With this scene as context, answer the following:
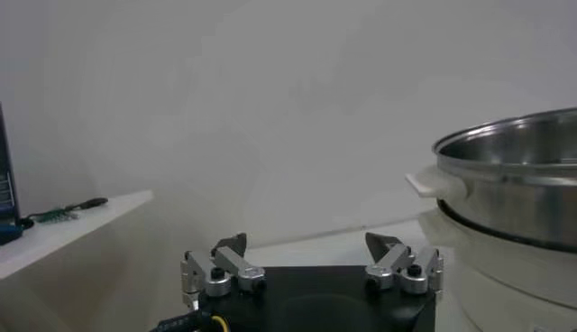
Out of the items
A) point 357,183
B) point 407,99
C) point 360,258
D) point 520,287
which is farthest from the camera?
point 357,183

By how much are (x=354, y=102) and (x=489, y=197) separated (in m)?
0.42

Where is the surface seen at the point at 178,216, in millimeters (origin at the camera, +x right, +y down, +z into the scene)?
(-283, 119, 767)

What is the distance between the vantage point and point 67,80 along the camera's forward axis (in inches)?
28.36

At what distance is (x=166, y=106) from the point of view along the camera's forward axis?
0.71 m

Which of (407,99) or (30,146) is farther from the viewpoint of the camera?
(30,146)

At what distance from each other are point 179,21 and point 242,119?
0.26 m

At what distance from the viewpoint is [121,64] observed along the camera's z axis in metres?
0.70

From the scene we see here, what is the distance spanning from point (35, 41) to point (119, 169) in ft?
1.17

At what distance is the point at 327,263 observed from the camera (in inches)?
23.23

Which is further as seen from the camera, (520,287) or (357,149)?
(357,149)

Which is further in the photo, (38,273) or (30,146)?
(38,273)

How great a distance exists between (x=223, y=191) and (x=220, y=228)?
99 mm

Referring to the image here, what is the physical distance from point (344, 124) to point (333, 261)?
11.59 inches

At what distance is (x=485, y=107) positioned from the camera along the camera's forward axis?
625 millimetres

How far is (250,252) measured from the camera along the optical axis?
72.9cm

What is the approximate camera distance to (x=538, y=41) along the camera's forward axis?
588 millimetres

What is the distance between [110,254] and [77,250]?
10.2cm

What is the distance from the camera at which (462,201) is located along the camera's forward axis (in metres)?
0.31

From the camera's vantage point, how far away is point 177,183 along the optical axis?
74.7 centimetres

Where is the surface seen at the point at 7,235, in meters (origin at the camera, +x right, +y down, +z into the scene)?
(-0.443, 0.101, 0.466)

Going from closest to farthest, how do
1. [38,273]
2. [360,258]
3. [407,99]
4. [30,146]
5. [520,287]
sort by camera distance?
[520,287] → [360,258] → [407,99] → [30,146] → [38,273]

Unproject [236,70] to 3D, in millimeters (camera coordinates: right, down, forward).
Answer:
(-117, -225, 670)
